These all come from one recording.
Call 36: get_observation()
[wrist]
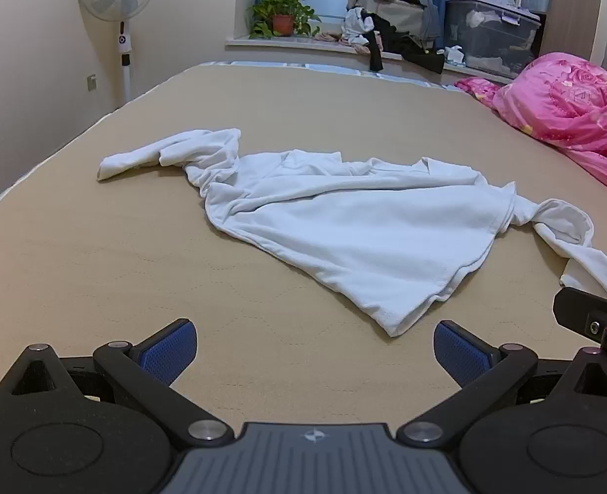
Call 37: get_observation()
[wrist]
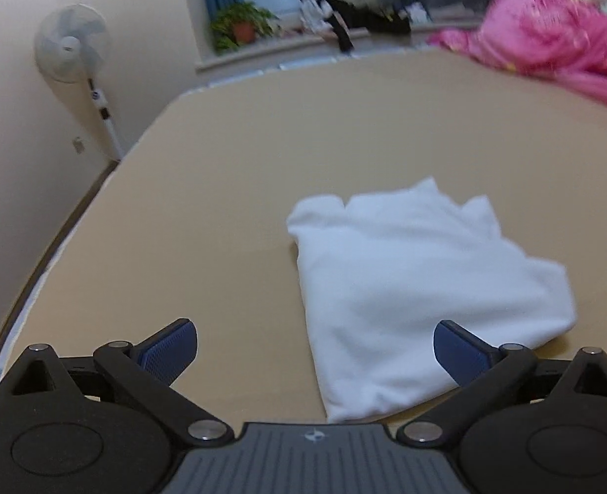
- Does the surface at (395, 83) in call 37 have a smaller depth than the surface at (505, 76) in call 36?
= yes
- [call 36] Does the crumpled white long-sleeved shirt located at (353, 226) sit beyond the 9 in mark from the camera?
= yes
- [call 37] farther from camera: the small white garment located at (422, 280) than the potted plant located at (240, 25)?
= no
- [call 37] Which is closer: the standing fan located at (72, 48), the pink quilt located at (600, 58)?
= pink quilt
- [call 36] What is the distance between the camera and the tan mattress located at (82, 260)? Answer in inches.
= 15.3
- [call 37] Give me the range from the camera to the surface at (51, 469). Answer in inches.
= 1.7
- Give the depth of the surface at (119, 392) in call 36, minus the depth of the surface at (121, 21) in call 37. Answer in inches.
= -62.6
